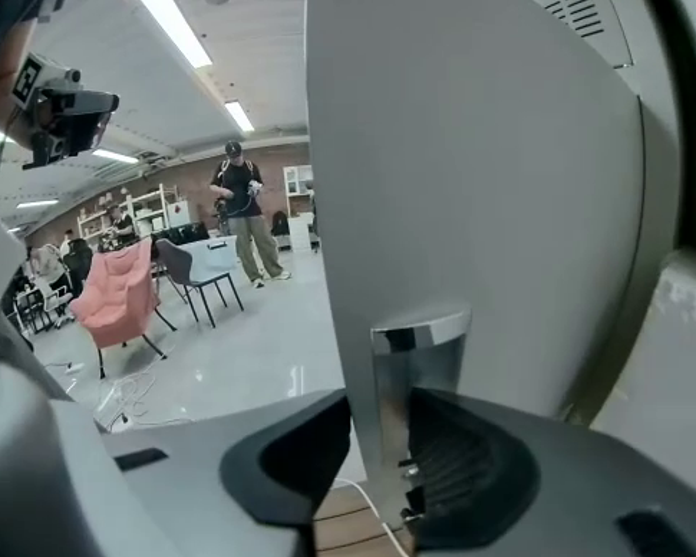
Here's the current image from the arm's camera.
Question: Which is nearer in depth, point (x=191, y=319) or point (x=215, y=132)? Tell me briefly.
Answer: Point (x=191, y=319) is closer.

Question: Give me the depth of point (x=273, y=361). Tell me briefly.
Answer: Roughly 1.29 metres from the viewpoint.

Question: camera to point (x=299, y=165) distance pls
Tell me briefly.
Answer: Depth: 4.62 metres.

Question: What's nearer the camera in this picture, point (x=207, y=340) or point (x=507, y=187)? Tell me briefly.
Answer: Point (x=507, y=187) is closer to the camera.

